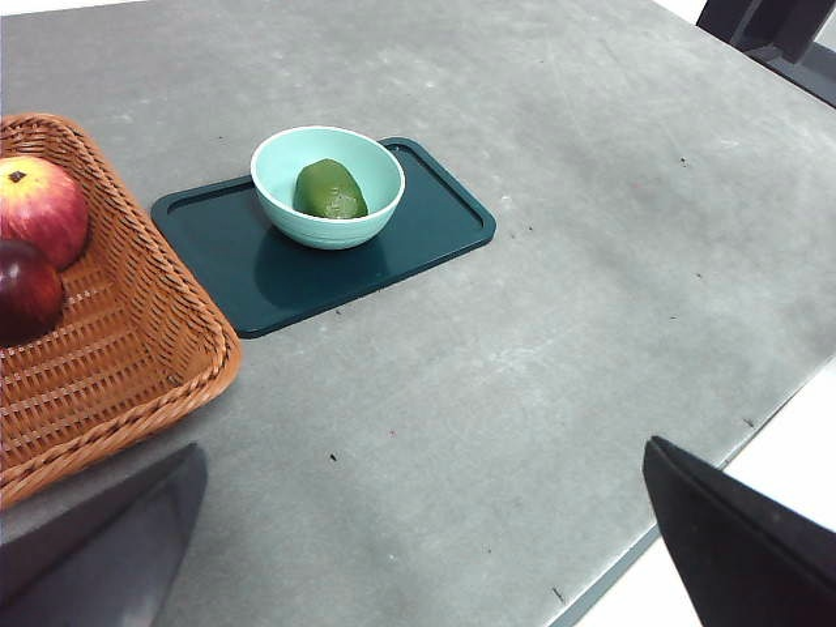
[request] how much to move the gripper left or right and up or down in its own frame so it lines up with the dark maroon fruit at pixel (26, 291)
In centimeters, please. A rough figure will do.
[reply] The in-plane displacement from the gripper axis to the dark maroon fruit at pixel (26, 291) amounts to 24 cm left and 4 cm down.
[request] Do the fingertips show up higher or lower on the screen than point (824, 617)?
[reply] The fingertips are higher in the 2D image.
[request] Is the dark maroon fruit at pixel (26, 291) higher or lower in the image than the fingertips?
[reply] In the image, the dark maroon fruit at pixel (26, 291) appears higher than the fingertips.
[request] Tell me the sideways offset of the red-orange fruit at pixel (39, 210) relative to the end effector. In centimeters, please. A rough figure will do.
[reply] Relative to the jaws, the side-to-side position of the red-orange fruit at pixel (39, 210) is 25 cm left.
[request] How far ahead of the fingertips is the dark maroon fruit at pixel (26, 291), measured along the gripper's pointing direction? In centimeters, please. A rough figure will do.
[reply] Measured along the approach axis, the fingertips are short of the dark maroon fruit at pixel (26, 291) by 23 cm.
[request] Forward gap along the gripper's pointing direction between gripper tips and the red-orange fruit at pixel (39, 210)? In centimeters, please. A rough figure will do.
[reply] Along the gripper's pointing direction, the red-orange fruit at pixel (39, 210) lies ahead of the fingertips by 27 cm.
